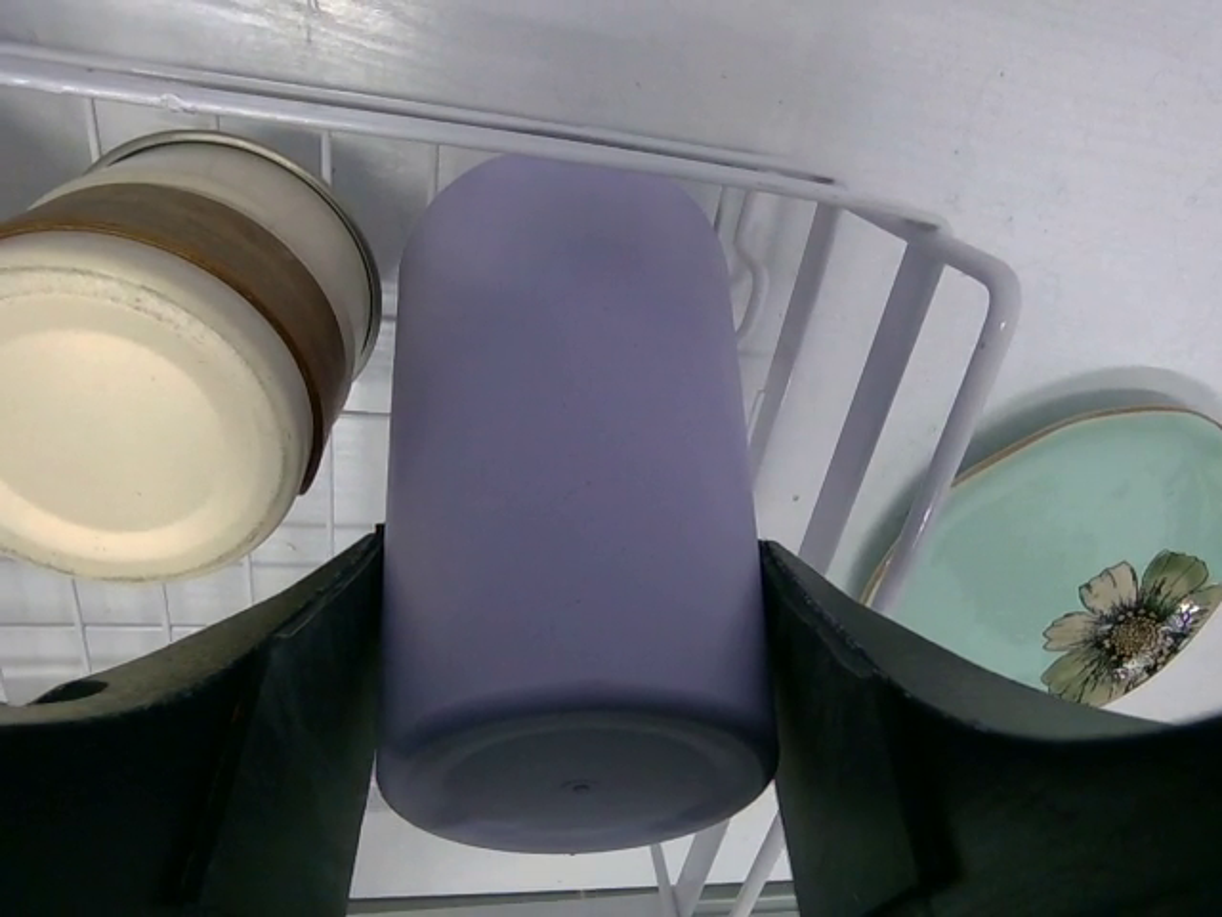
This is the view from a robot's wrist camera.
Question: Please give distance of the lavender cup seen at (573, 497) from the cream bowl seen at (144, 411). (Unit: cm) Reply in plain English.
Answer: Straight-line distance, the lavender cup seen at (573, 497) to the cream bowl seen at (144, 411): 7.2 cm.

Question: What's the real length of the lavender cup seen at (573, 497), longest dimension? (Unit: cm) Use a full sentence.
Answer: The estimated length of the lavender cup seen at (573, 497) is 13.0 cm.

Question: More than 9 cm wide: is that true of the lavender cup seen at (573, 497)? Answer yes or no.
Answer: No.

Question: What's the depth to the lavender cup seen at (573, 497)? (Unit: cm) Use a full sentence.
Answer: The z-distance from the camera to the lavender cup seen at (573, 497) is 11.3 cm.

